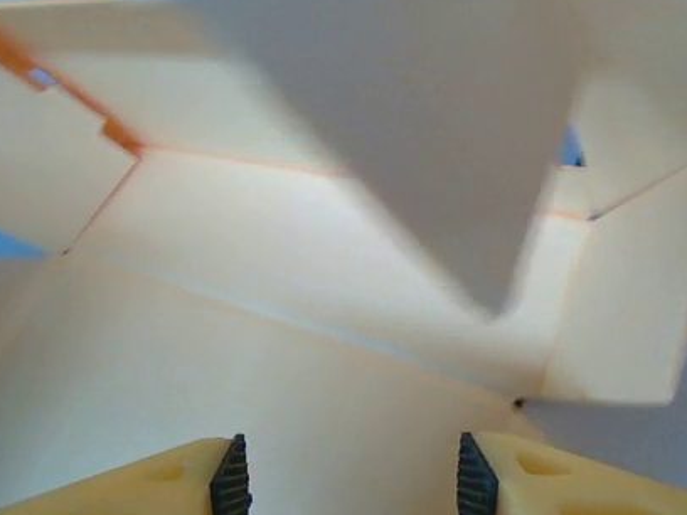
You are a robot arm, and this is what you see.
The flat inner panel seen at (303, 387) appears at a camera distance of 14.7 cm.
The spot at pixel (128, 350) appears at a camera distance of 17.2 cm.
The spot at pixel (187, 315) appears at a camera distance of 17.0 cm.
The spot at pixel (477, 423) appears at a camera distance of 12.9 cm.
